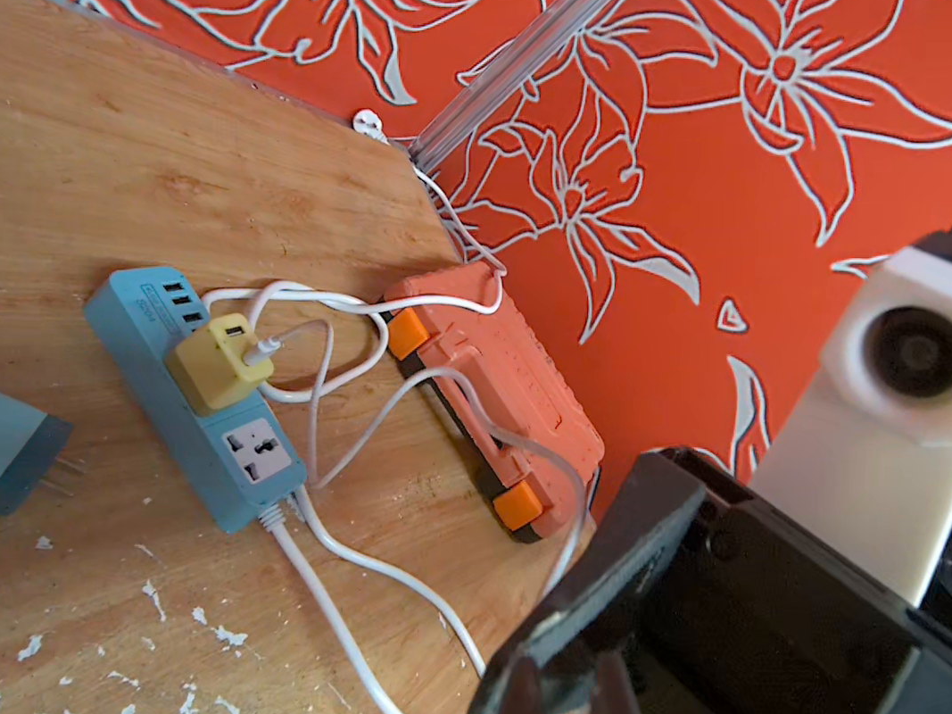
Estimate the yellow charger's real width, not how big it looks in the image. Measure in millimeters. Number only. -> 50
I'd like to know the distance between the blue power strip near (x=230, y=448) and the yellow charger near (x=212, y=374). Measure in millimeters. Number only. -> 47
